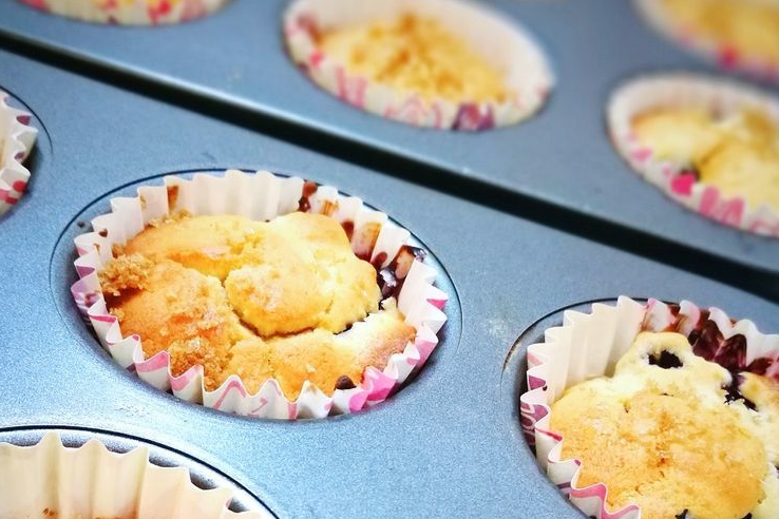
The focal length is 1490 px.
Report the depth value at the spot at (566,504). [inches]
9.2

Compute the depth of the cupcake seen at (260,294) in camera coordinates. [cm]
25.5

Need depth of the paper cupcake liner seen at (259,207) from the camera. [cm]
27.6

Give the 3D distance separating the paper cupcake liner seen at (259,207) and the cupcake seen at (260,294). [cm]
2.8

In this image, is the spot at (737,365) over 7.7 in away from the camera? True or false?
true

